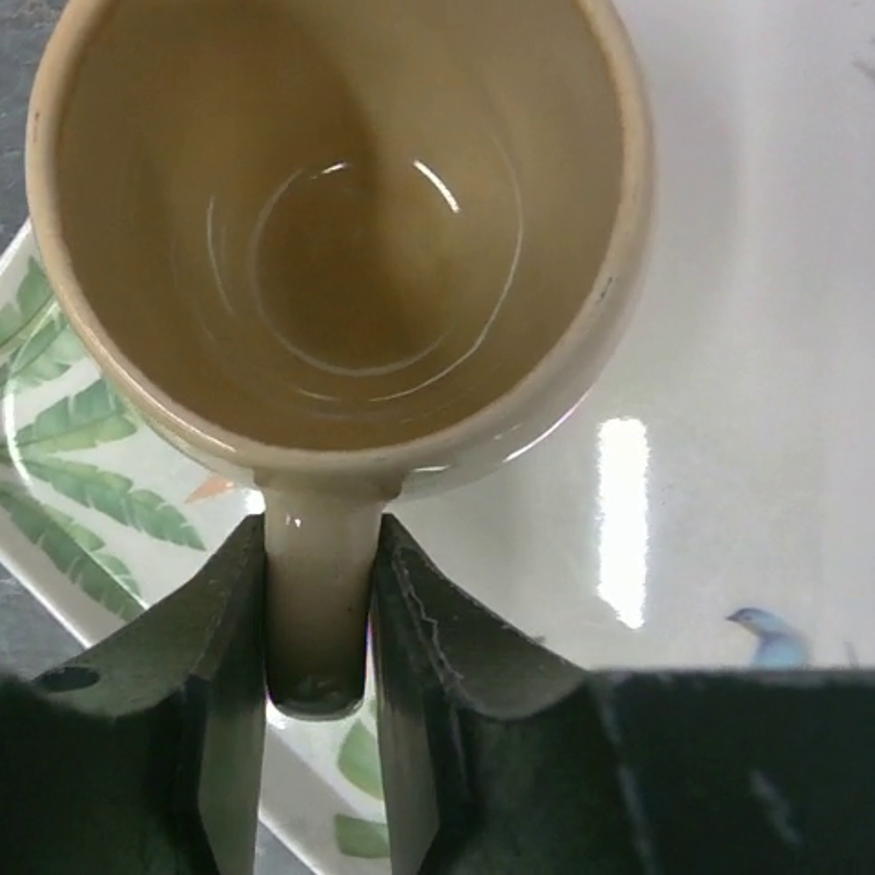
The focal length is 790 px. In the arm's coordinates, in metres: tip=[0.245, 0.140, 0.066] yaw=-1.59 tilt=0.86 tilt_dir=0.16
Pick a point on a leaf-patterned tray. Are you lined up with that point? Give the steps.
Leaf-patterned tray: at (39, 429)
Where the gripper would land, going straight down: (319, 528)
Error right in the image ≈ -0.092 m
Error up in the image ≈ 0.017 m
Image right, in the arm's axes = (cos(yaw), sin(yaw)) = (cos(-1.59), sin(-1.59)) = (-0.019, -1.000)
Image up, in the arm's axes = (-sin(yaw), cos(yaw)) = (1.000, -0.019)
Move = error right × image right + error up × image up = -0.092 × (-0.019, -1.000) + 0.017 × (1.000, -0.019) = (0.019, 0.092) m
Goal = tip + move = (0.245, 0.140) + (0.019, 0.092) = (0.264, 0.232) m
Distance to move = √(0.019² + 0.092²) = 0.094 m
Lined up (within 0.02 m)? 0.094 ≥ 0.02, so no
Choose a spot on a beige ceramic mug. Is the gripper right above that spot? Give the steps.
Beige ceramic mug: at (343, 219)
Where the gripper would land, going straight down: (319, 528)
Error right in the image ≈ 0.001 m
Error up in the image ≈ 0.062 m
Image right, in the arm's axes = (cos(yaw), sin(yaw)) = (cos(-1.59), sin(-1.59)) = (-0.019, -1.000)
Image up, in the arm's axes = (-sin(yaw), cos(yaw)) = (1.000, -0.019)
Move = error right × image right + error up × image up = 0.001 × (-0.019, -1.000) + 0.062 × (1.000, -0.019) = (0.062, -0.002) m
Goal = tip + move = (0.245, 0.140) + (0.062, -0.002) = (0.307, 0.138) m
Distance to move = √(0.062² + (-0.002)²) = 0.062 m
Lined up (within 0.02 m)? 0.062 ≥ 0.02, so no
